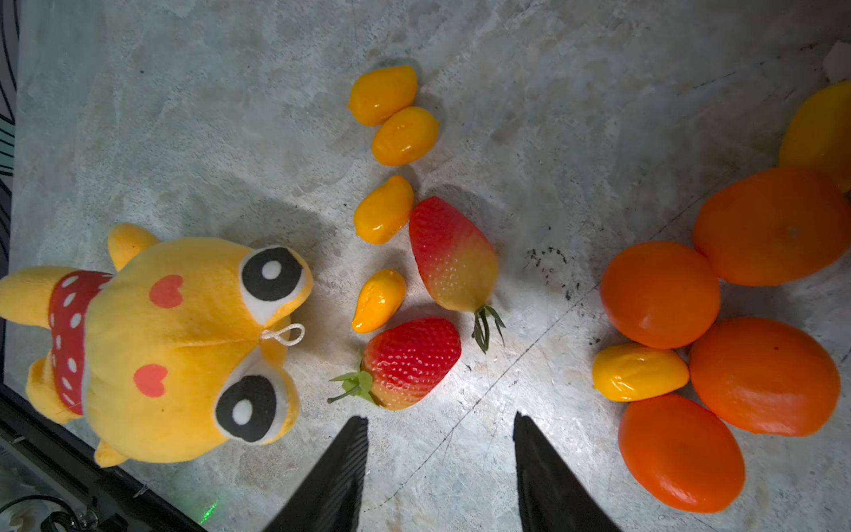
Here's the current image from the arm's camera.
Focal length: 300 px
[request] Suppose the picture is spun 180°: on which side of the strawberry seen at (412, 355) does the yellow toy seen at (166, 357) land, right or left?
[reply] Right
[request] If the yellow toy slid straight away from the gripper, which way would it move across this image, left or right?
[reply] Left
